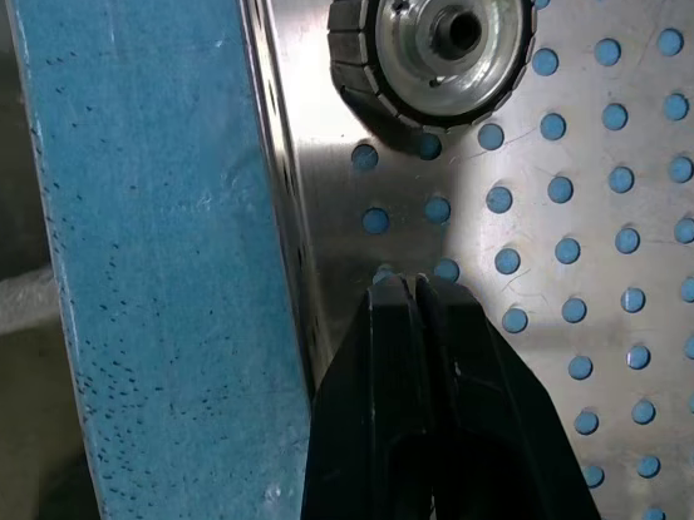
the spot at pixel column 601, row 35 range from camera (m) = 0.131
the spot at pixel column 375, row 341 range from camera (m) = 0.074
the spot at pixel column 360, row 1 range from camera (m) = 0.101
